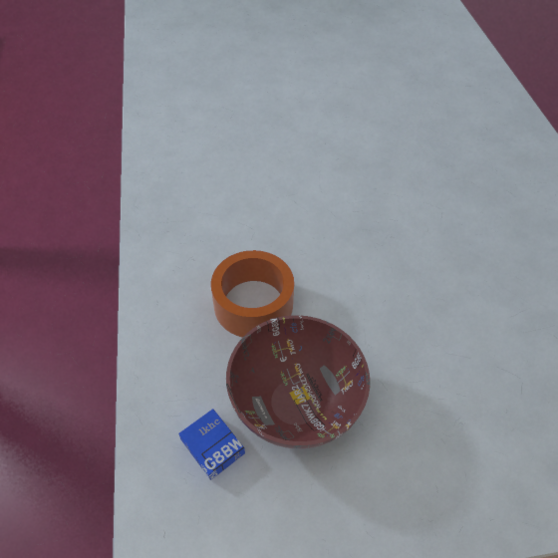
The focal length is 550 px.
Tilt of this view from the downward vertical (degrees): 37
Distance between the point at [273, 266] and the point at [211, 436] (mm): 222
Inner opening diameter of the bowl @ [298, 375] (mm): 142
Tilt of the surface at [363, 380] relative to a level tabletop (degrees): 73
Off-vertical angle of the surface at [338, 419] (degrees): 39
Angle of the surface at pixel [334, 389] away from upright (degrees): 47
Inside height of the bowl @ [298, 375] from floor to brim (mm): 64
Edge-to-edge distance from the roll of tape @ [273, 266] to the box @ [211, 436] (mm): 105
